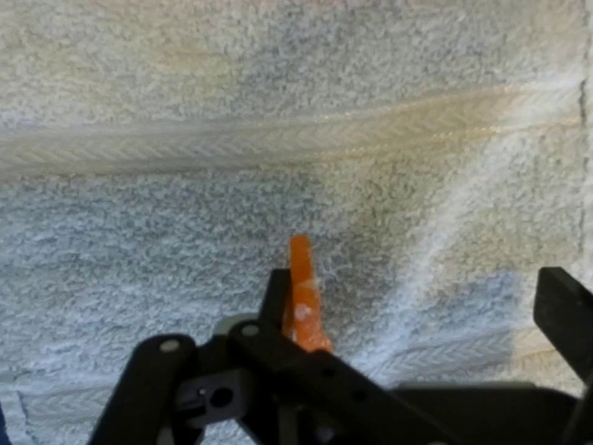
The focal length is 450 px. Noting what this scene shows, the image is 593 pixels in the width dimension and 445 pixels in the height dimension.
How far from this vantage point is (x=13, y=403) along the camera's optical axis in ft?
0.590

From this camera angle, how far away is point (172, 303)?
0.171 meters

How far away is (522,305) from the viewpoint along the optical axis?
6.73 inches

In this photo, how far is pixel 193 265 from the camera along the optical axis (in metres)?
0.168

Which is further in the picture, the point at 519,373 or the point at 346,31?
the point at 519,373

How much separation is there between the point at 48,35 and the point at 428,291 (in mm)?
156

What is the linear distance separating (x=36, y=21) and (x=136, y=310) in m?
0.101

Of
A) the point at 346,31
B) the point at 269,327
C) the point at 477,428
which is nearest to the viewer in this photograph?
the point at 477,428

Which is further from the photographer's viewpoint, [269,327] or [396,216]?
[396,216]

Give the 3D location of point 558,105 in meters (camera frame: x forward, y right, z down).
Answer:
(0.155, 0.093, -0.042)

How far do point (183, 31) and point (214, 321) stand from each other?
0.101m

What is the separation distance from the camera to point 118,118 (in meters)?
0.157

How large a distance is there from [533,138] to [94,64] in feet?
0.498

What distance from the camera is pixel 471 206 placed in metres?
0.162

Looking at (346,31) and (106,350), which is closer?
(346,31)

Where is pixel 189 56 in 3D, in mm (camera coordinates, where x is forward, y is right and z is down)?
(151, -34, -54)

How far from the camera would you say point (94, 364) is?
6.95 inches

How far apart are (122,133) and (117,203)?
0.079ft

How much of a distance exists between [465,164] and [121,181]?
0.396 ft

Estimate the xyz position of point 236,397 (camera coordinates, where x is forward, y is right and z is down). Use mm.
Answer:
(117, -15, 45)

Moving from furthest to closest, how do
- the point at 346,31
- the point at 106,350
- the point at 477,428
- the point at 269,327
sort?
the point at 106,350, the point at 346,31, the point at 269,327, the point at 477,428

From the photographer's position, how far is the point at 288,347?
4.22 inches

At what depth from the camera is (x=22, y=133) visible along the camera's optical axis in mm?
159
